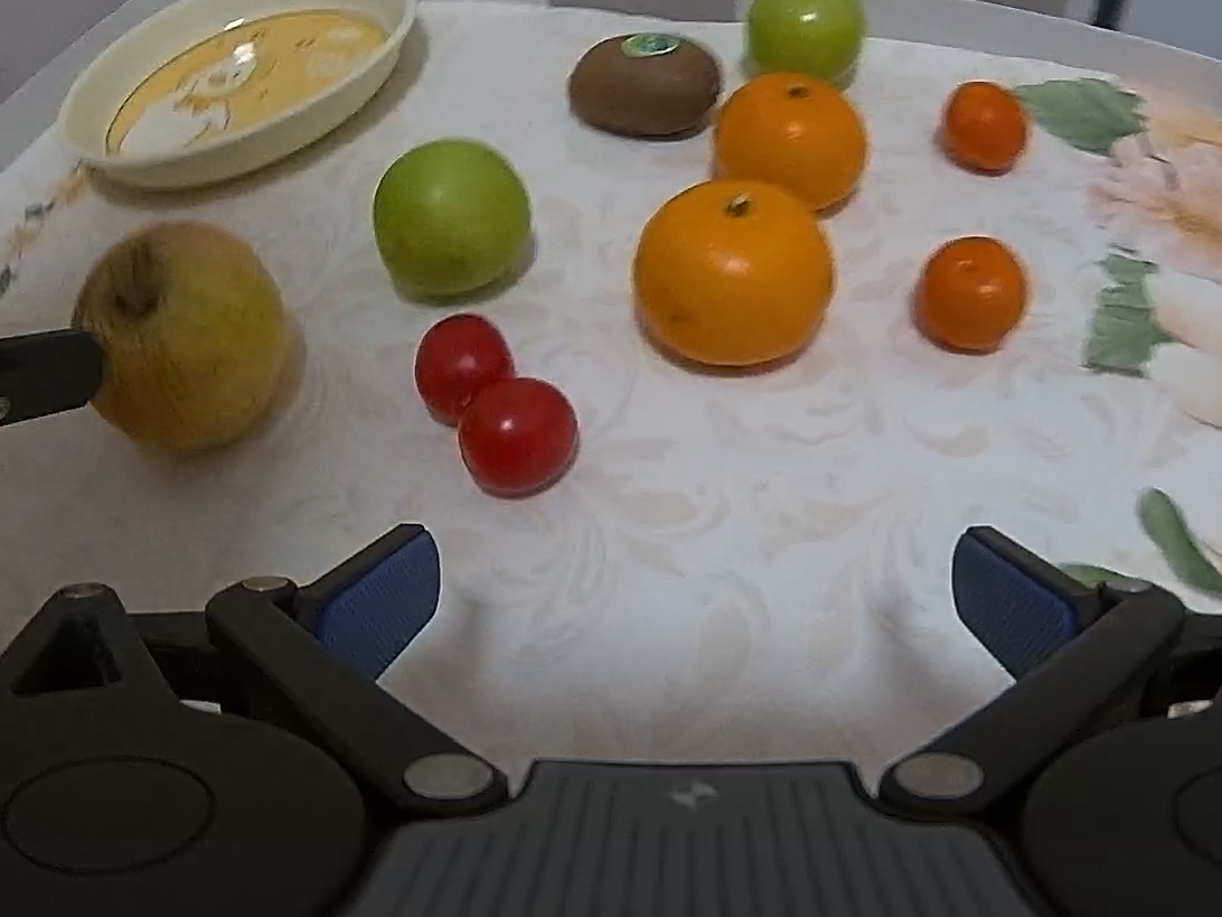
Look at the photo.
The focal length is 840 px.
Of the green apple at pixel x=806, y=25 and the small red tomato at pixel x=520, y=429, how many sit further left in the photo than the small red tomato at pixel x=520, y=429: one or none?
A. none B. one

A

If every pixel's x is replaced by the image width minus x, which side of the green fruit at pixel x=452, y=212 does the green apple land on, left or right?
A. right B. left

B

Suppose a hand passes sideways just in front of the lens, blocking the kiwi earlier than the green fruit at pixel x=452, y=212. From which side, right or left, did it enter?
A. right B. left

A

